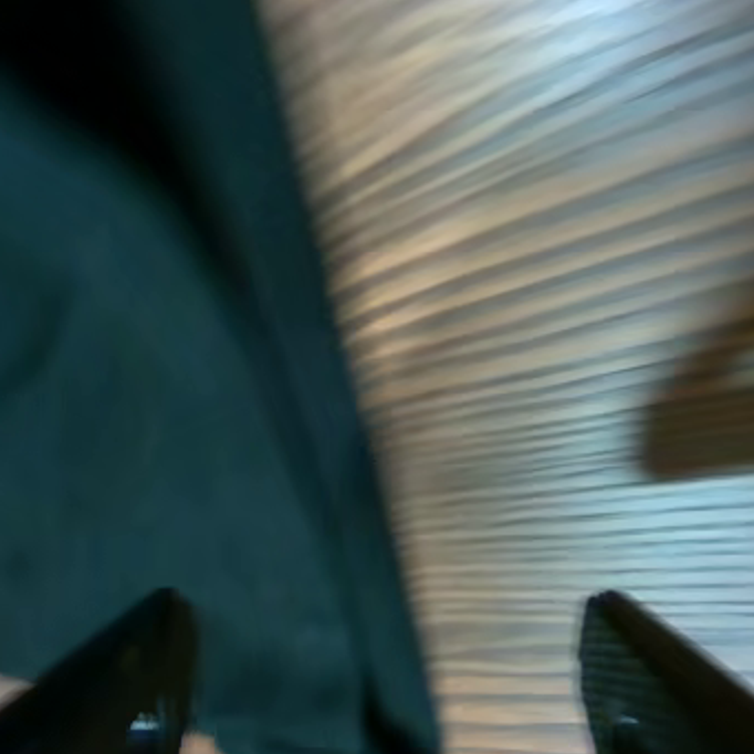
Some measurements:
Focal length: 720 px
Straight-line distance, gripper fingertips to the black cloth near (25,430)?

4.7 inches

